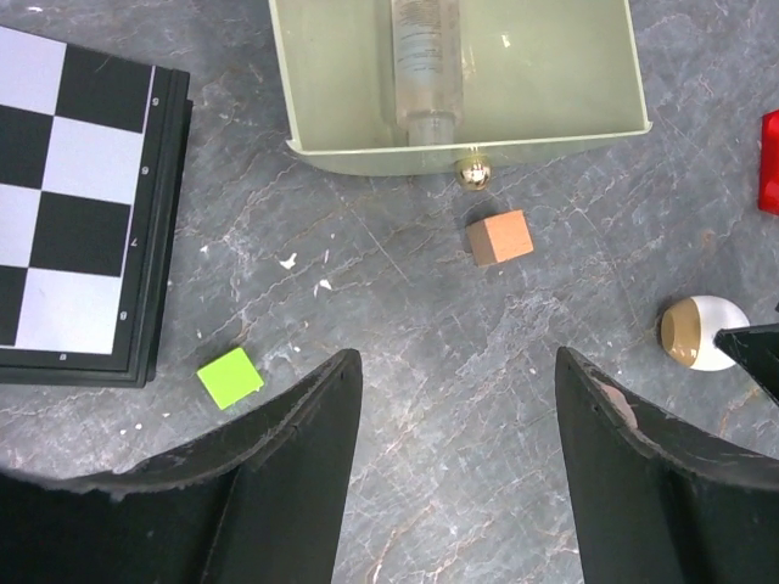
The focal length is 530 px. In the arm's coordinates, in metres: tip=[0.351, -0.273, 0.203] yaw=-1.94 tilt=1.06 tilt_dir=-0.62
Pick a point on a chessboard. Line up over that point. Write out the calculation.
Chessboard: at (43, 195)
Spot straight below the gripper: (333, 358)
Error right in the image ≈ -0.139 m
Error up in the image ≈ 0.074 m
Image right, in the arm's axes = (cos(yaw), sin(yaw)) = (cos(-1.94), sin(-1.94)) = (-0.361, -0.933)
Image up, in the arm's axes = (-sin(yaw), cos(yaw)) = (0.933, -0.361)
Move = error right × image right + error up × image up = -0.139 × (-0.361, -0.933) + 0.074 × (0.933, -0.361) = (0.119, 0.103) m
New position = tip + move = (0.351, -0.273) + (0.119, 0.103) = (0.470, -0.170) m
Length of the move = √(0.119² + 0.103²) = 0.157 m
Already lined up (within 0.02 m)? 0.157 ≥ 0.02, so no
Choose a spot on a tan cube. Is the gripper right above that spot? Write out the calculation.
Tan cube: at (498, 236)
Spot straight below the gripper: (333, 358)
Error right in the image ≈ 0.099 m
Error up in the image ≈ 0.078 m
Image right, in the arm's axes = (cos(yaw), sin(yaw)) = (cos(-1.94), sin(-1.94)) = (-0.361, -0.933)
Image up, in the arm's axes = (-sin(yaw), cos(yaw)) = (0.933, -0.361)
Move = error right × image right + error up × image up = 0.099 × (-0.361, -0.933) + 0.078 × (0.933, -0.361) = (0.037, -0.121) m
New position = tip + move = (0.351, -0.273) + (0.037, -0.121) = (0.388, -0.394) m
Length of the move = √(0.037² + (-0.121)²) = 0.127 m
Lined up (within 0.02 m)? 0.127 ≥ 0.02, so no
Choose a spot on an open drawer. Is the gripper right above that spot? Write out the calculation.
Open drawer: at (341, 84)
Spot straight below the gripper: (333, 358)
Error right in the image ≈ -0.001 m
Error up in the image ≈ 0.171 m
Image right, in the arm's axes = (cos(yaw), sin(yaw)) = (cos(-1.94), sin(-1.94)) = (-0.361, -0.933)
Image up, in the arm's axes = (-sin(yaw), cos(yaw)) = (0.933, -0.361)
Move = error right × image right + error up × image up = -0.001 × (-0.361, -0.933) + 0.171 × (0.933, -0.361) = (0.160, -0.061) m
New position = tip + move = (0.351, -0.273) + (0.160, -0.061) = (0.511, -0.334) m
Length of the move = √(0.160² + (-0.061)²) = 0.171 m
Lined up (within 0.02 m)? 0.171 ≥ 0.02, so no
